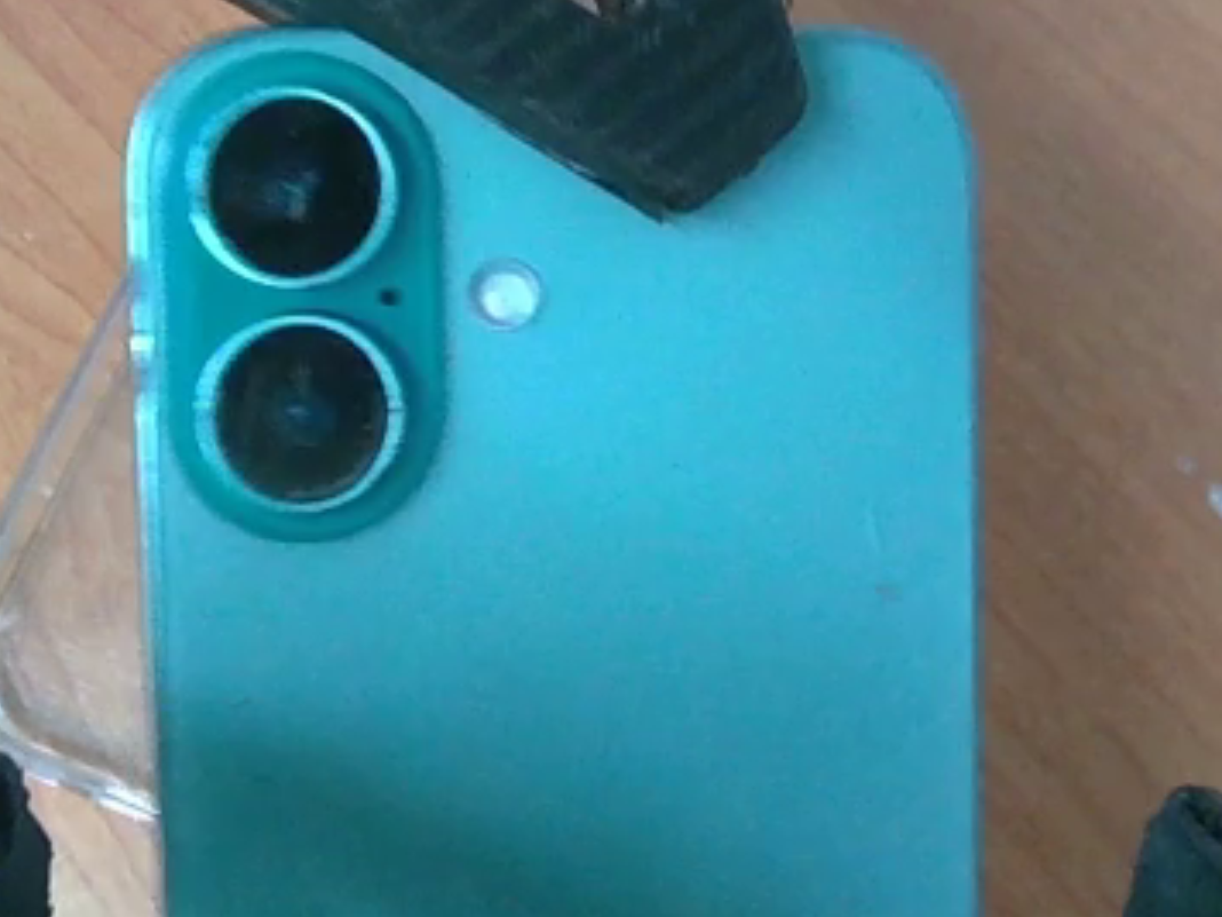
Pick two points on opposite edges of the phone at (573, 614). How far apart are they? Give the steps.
True span: about 6.7 cm
Endpoints: (145, 614), (973, 614)
Span in the image = 973 - 145 = 828 px
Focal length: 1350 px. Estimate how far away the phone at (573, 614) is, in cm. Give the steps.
Depth = focal length * true span / span in the image = 1350 * 6.7 / 828 = 10.9 cm
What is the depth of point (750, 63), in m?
0.106
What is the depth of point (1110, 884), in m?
0.174
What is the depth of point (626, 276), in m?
0.108
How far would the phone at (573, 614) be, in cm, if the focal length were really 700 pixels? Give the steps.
Depth = focal length * true span / span in the image = 700 * 6.7 / 828 = 5.7 cm
